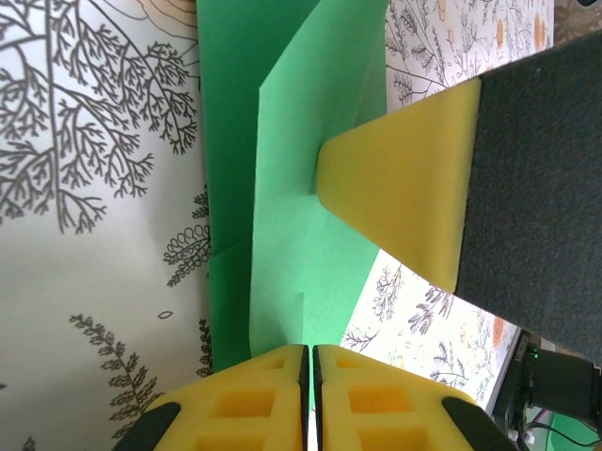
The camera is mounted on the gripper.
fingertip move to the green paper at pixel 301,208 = left by 0 cm, up by 3 cm and forward by 2 cm
